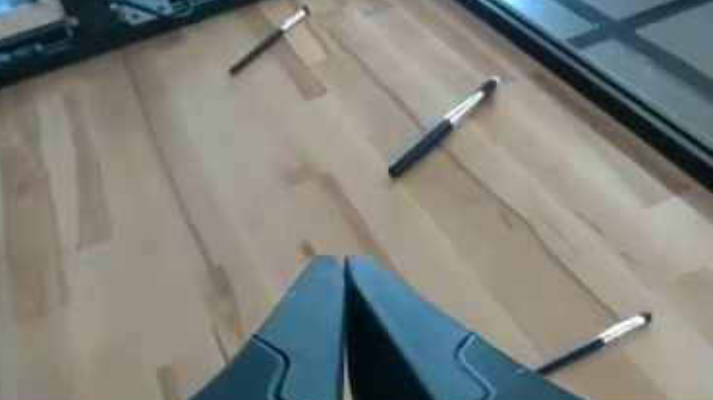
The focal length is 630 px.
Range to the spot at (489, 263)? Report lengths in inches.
17.5
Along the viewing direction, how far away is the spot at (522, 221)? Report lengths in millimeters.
469
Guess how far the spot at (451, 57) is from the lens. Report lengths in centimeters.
61.3
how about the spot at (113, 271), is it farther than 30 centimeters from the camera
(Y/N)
Y
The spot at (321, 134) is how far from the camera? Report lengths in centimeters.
55.0
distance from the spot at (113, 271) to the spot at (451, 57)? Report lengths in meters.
0.367
